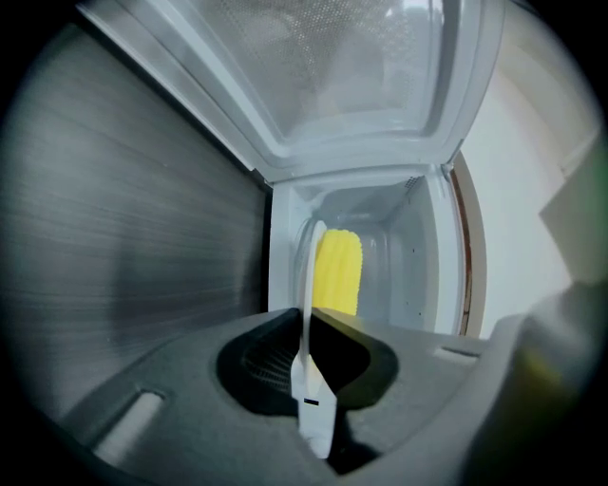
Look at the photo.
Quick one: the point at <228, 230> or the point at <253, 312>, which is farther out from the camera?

The point at <253, 312>

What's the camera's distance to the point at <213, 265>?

123mm

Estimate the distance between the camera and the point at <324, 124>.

109mm

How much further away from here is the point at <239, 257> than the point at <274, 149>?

22mm

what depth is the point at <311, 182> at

182mm

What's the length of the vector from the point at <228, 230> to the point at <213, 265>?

40mm

